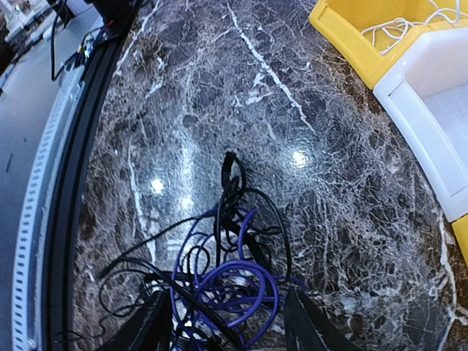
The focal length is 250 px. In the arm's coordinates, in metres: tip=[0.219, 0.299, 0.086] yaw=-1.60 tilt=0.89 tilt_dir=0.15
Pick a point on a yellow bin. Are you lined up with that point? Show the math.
Yellow bin: pixel (340, 20)
Where the gripper would land if it went straight down: (250, 295)
Error right in the image ≈ 0.106 m
Error up in the image ≈ 0.228 m
Image right, in the arm's axes = (cos(yaw), sin(yaw)) = (cos(-1.60), sin(-1.60)) = (-0.029, -1.000)
Image up, in the arm's axes = (-sin(yaw), cos(yaw)) = (1.000, -0.029)
Move = error right × image right + error up × image up = 0.106 × (-0.029, -1.000) + 0.228 × (1.000, -0.029) = (0.225, -0.113) m
New position = tip + move = (0.219, 0.299) + (0.225, -0.113) = (0.444, 0.186) m
Length of the move = √(0.225² + (-0.113)²) = 0.252 m
Lined up (within 0.02 m)? 0.252 ≥ 0.02, so no
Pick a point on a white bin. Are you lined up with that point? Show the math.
White bin: pixel (423, 91)
Where the gripper would land if it went straight down: (250, 295)
Error right in the image ≈ 0.169 m
Error up in the image ≈ 0.149 m
Image right, in the arm's axes = (cos(yaw), sin(yaw)) = (cos(-1.60), sin(-1.60)) = (-0.029, -1.000)
Image up, in the arm's axes = (-sin(yaw), cos(yaw)) = (1.000, -0.029)
Move = error right × image right + error up × image up = 0.169 × (-0.029, -1.000) + 0.149 × (1.000, -0.029) = (0.144, -0.173) m
New position = tip + move = (0.219, 0.299) + (0.144, -0.173) = (0.363, 0.126) m
Length of the move = √(0.144² + (-0.173)²) = 0.225 m
Lined up (within 0.02 m)? 0.225 ≥ 0.02, so no
